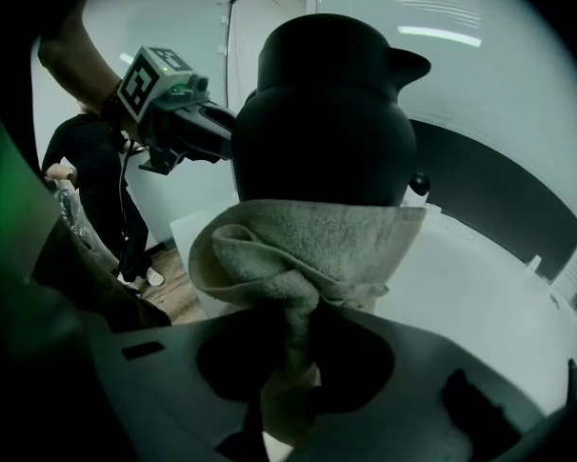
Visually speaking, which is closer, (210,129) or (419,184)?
(210,129)

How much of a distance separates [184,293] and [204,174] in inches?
47.49

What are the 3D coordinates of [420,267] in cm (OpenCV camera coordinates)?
(21.7, 6.0, 18.0)

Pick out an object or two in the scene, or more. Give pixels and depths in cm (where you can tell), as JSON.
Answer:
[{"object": "black kettle", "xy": [324, 123]}, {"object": "grey cloth", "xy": [314, 243], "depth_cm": 9.0}]

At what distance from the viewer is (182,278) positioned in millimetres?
1172

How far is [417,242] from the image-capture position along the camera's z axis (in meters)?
0.23

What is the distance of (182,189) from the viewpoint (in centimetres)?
134.0

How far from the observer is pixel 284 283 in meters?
0.09

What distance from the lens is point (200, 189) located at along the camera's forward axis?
1461 mm

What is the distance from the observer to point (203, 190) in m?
1.49

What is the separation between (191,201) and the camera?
4.812 ft

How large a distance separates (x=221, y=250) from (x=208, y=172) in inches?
66.99

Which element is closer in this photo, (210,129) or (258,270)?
(258,270)

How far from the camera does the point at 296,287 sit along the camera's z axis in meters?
0.09

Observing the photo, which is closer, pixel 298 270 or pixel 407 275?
pixel 298 270

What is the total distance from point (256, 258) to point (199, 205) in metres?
1.81

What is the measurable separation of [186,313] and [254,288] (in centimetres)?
127.9

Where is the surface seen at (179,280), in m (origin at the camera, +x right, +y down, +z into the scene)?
(-1.038, 0.463, 1.152)
